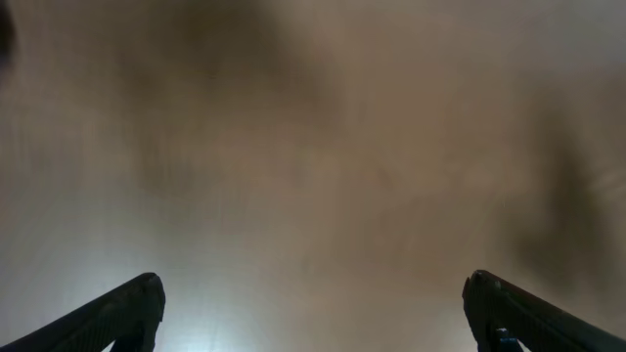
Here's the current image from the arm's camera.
The estimated depth of point (603, 21) from the camera is forty-five centimetres.
For point (470, 306) versus point (589, 306), closer to the camera is point (470, 306).
The segment joining point (98, 172) and point (369, 27) has a length of twenty-four centimetres.
